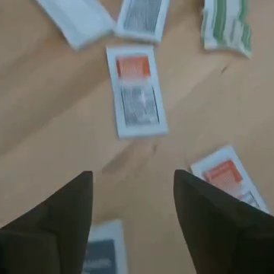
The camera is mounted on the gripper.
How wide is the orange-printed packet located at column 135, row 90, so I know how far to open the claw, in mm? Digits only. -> 31
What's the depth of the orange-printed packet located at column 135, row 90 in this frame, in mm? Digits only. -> 157
